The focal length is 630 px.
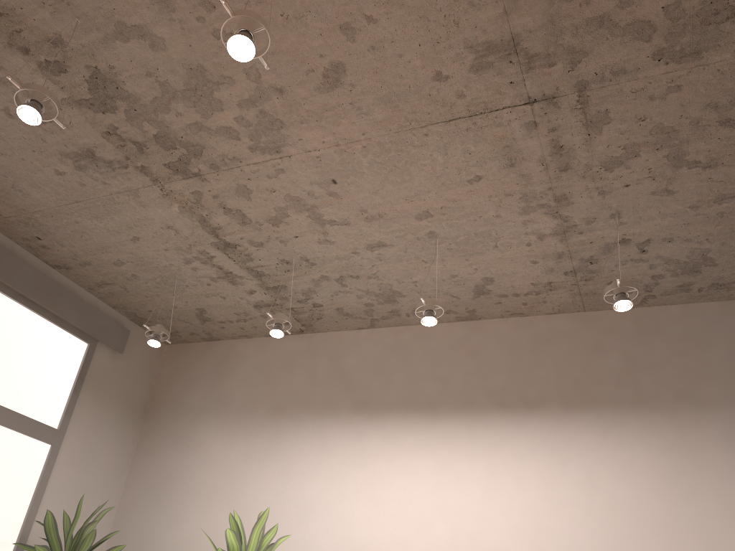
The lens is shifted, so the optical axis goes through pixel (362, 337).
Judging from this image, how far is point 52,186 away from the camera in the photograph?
3.16m

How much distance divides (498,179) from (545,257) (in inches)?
24.8

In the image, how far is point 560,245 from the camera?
119 inches

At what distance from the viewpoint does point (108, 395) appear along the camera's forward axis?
4.27 m

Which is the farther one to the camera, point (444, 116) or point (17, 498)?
point (17, 498)

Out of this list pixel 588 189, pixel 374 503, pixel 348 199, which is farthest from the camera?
pixel 374 503

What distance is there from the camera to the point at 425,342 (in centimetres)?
387

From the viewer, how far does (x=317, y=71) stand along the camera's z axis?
2.29m

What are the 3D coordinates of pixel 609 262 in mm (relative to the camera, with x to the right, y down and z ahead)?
(1204, -361, 3090)

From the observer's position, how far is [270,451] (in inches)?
157

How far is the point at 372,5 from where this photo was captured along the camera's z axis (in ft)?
6.65

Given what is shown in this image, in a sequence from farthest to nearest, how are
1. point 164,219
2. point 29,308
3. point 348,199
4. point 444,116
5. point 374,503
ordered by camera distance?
point 29,308, point 374,503, point 164,219, point 348,199, point 444,116

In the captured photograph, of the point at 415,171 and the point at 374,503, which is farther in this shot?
the point at 374,503

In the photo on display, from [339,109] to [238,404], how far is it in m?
2.37

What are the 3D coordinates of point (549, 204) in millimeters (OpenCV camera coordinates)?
(814, -580, 2764)

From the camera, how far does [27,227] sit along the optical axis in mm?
3549

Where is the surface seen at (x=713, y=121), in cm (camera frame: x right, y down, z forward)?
(124, -76, 225)

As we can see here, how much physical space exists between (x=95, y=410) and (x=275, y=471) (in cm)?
130

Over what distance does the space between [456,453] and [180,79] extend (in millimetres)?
2279

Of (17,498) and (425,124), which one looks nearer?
(425,124)

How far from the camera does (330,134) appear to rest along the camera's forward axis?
101 inches

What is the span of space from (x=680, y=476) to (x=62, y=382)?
3520 millimetres

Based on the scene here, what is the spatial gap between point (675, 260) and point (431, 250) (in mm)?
1155
